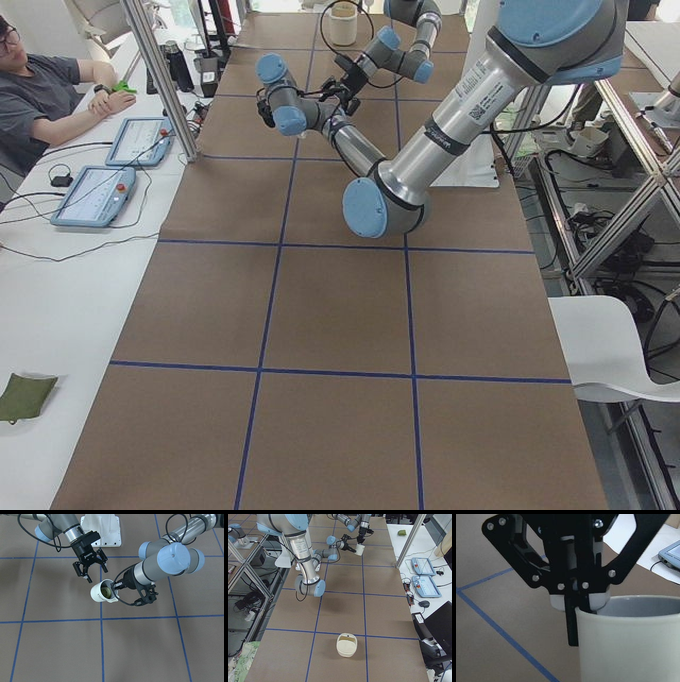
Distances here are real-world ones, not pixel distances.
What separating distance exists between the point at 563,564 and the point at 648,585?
19.10 inches

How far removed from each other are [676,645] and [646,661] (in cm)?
2.0

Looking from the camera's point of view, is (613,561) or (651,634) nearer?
(651,634)

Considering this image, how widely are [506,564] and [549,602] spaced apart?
15.8cm

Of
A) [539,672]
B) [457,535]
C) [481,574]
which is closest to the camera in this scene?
[539,672]

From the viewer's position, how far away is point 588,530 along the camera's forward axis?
16.4 cm

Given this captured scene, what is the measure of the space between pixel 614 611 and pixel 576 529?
7.0 centimetres

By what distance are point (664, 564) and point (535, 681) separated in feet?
2.250

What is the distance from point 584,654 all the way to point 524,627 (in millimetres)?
318

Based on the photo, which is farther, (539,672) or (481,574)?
(481,574)

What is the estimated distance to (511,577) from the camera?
588 millimetres

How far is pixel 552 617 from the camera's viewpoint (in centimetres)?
50.7

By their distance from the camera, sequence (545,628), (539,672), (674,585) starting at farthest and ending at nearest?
(674,585) > (545,628) > (539,672)

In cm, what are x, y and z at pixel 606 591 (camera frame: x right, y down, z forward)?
(2.5, -0.4, 17.6)

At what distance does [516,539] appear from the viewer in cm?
18.7

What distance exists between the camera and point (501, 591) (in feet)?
1.800

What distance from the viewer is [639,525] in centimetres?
15.6

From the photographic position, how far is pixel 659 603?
19.6 centimetres

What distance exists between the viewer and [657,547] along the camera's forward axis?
1.023m

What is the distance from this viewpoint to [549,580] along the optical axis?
185 millimetres

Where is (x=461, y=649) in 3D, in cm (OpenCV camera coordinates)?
(-16.3, 7.9, 42.7)

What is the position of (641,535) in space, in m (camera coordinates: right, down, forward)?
(0.043, -0.037, 0.158)

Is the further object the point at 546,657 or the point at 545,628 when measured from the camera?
the point at 545,628
